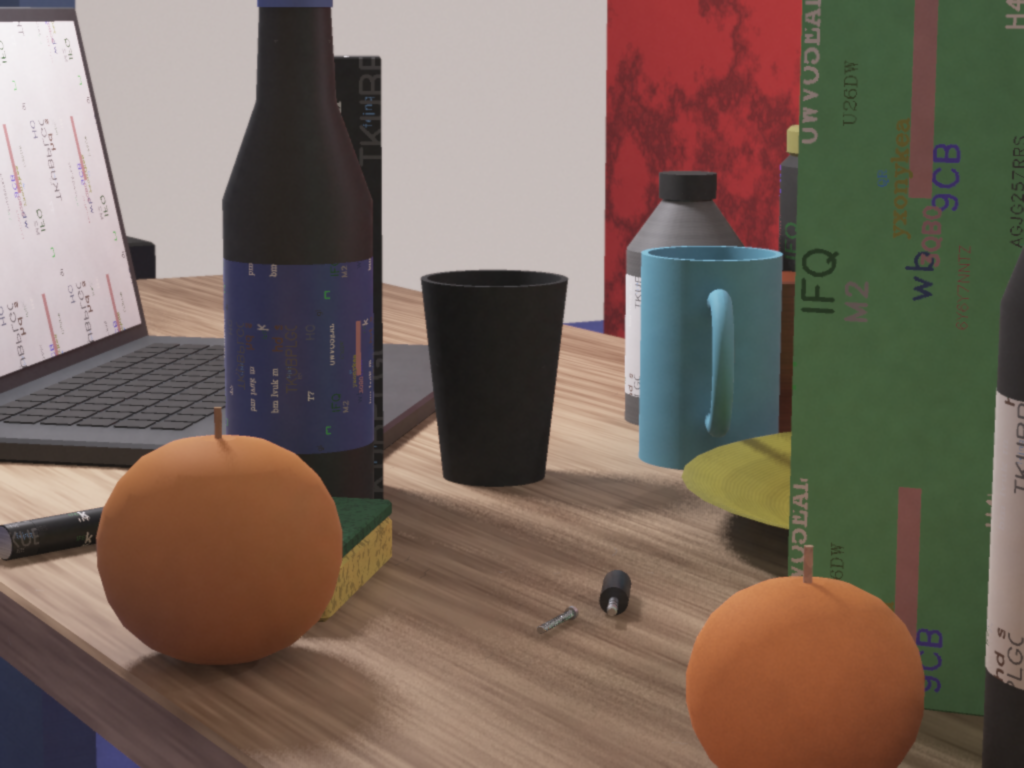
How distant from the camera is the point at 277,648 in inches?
28.66

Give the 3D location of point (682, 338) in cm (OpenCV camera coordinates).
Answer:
(7.9, -2.1, 104.3)

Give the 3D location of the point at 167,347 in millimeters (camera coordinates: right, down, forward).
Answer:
(-206, -22, 1340)

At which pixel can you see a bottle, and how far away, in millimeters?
(300, 261), 871 millimeters

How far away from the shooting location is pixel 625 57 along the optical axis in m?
1.961

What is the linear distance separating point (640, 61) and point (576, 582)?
1.155 meters

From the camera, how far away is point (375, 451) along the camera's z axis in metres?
0.977

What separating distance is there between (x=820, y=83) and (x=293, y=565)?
223 millimetres

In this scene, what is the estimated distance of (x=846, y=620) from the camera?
592mm

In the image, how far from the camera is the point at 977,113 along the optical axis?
0.659m

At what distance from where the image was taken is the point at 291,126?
87.3 cm

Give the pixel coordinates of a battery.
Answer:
(49, 534)

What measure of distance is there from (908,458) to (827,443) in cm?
2.5

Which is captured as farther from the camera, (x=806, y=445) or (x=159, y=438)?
(x=159, y=438)

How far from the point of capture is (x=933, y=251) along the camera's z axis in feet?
2.198

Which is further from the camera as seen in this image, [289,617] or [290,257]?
[290,257]

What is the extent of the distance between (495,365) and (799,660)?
43.0cm

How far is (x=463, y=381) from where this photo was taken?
1.004m

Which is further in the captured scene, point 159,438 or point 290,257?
point 159,438
